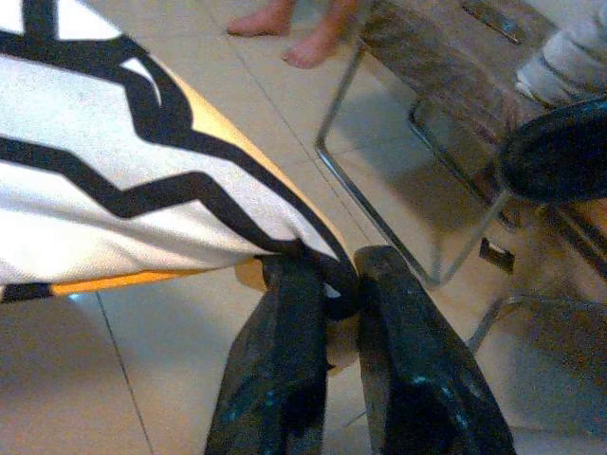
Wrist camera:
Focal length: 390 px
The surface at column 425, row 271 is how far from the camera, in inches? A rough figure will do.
About 34 in from the camera.
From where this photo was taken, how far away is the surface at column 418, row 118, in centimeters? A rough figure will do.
It's about 117 cm away.
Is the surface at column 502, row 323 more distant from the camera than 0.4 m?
yes
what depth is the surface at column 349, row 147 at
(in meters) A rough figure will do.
Around 1.03 m.
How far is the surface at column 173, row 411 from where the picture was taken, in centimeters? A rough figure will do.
Somewhere near 59 cm.
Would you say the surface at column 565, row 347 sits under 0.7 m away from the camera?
no
